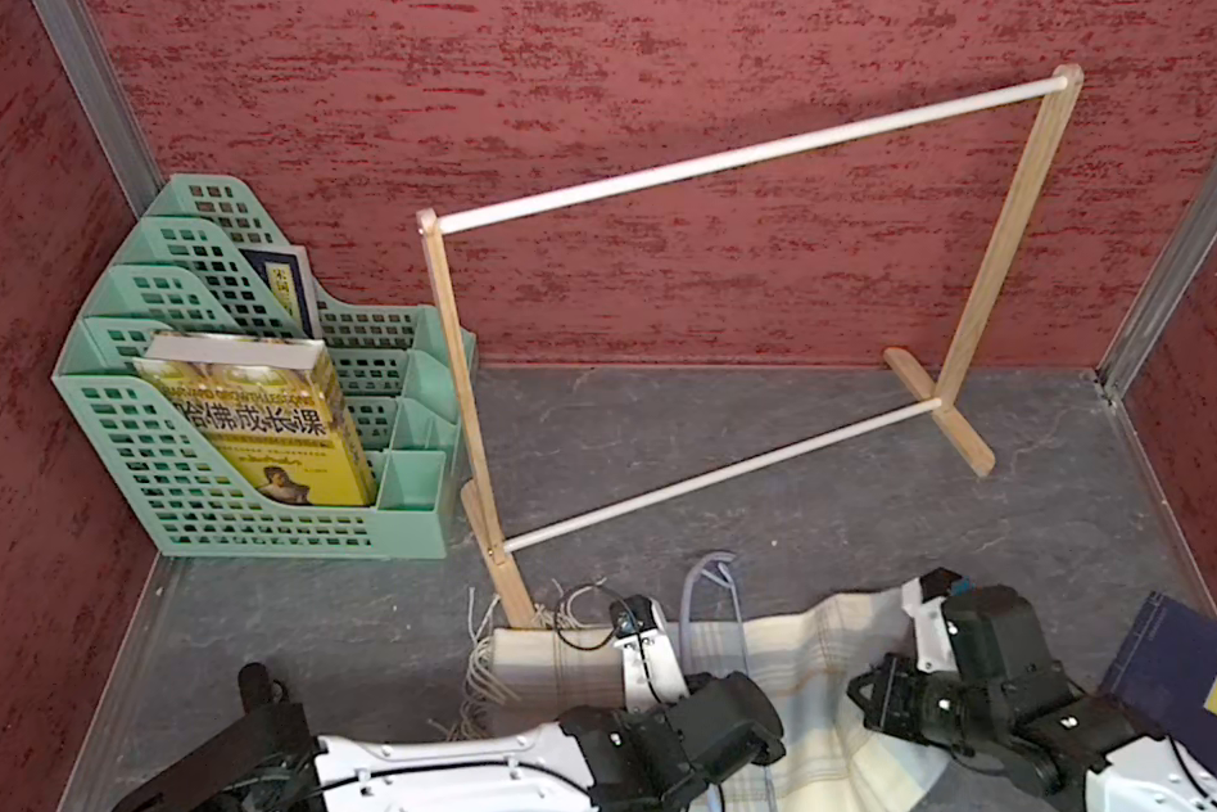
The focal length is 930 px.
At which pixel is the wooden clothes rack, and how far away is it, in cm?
(942, 391), 116.2 cm
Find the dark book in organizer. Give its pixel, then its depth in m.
(288, 267), 1.103 m
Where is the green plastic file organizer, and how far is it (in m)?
(241, 411), 0.901 m
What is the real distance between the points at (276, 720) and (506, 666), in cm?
47.5
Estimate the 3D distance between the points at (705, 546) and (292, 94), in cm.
65.4
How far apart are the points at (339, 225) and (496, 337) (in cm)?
24.3
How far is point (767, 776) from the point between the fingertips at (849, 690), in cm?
11.3
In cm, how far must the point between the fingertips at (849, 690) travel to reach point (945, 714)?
14.3
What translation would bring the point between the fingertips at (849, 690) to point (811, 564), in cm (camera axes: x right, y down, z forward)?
0.1, -9.5, 18.6
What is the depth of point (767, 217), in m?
1.094
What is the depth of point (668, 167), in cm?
74.6
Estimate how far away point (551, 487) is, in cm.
111.3
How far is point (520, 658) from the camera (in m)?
0.932
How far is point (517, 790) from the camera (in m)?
0.538
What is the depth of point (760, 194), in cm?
106.2
